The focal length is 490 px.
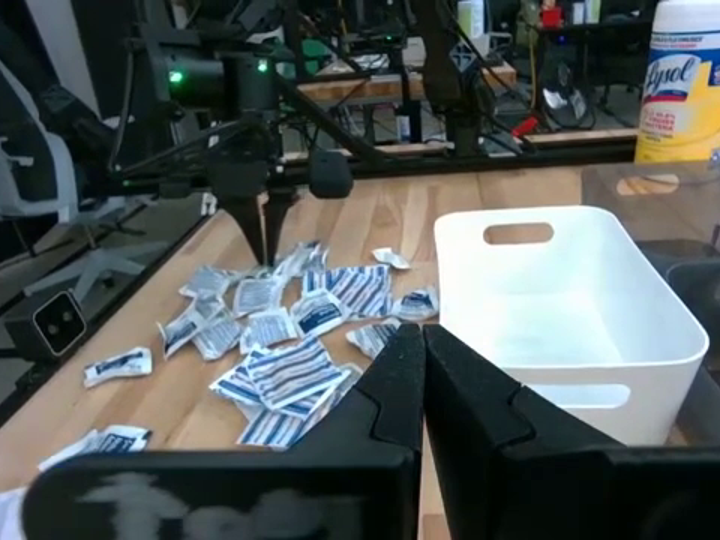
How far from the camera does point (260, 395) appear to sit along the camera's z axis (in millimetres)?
346

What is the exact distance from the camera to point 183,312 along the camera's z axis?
0.454 metres

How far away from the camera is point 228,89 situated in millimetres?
440

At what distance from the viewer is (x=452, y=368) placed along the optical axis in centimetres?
8.3

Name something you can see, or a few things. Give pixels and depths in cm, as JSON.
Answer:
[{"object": "grey office chair", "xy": [21, 158], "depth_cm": 198.0}, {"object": "green indicator light", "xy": [174, 75], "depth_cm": 39.8}]

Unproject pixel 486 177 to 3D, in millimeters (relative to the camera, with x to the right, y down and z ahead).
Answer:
(187, -136, 709)

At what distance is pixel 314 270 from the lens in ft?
1.674

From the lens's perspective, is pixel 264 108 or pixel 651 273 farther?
pixel 264 108

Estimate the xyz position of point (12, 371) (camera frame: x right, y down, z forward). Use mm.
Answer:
(-1351, 395, 1958)

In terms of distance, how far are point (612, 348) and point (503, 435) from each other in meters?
0.332

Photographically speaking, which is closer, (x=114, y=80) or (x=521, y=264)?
(x=521, y=264)

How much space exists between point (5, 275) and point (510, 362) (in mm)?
3199

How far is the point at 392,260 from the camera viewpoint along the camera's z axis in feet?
1.665

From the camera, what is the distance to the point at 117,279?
2.441m

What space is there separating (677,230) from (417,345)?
496 millimetres

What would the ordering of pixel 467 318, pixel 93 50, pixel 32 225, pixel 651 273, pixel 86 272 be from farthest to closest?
pixel 93 50, pixel 32 225, pixel 86 272, pixel 467 318, pixel 651 273

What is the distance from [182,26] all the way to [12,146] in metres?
1.998

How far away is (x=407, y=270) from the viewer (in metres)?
0.492
